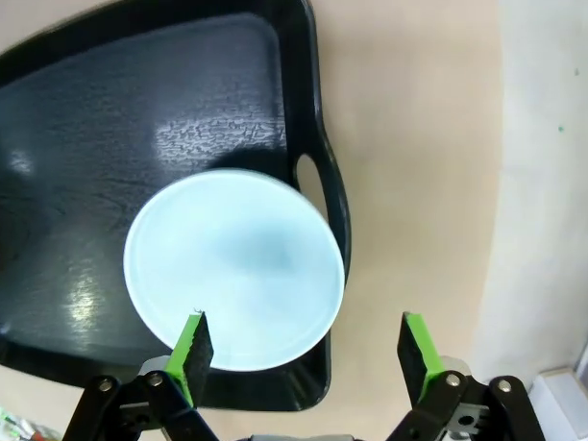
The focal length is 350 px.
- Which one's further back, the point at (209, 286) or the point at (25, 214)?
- The point at (25, 214)
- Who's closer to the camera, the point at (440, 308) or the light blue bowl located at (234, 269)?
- The light blue bowl located at (234, 269)
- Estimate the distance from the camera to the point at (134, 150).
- Roughly 200 millimeters
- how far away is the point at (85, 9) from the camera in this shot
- Roughly 168 millimeters
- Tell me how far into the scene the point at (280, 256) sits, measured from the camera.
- Roughly 164 millimeters
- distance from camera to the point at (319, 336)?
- Roughly 173 millimeters
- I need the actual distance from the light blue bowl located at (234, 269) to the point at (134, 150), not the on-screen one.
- Roughly 103 millimeters
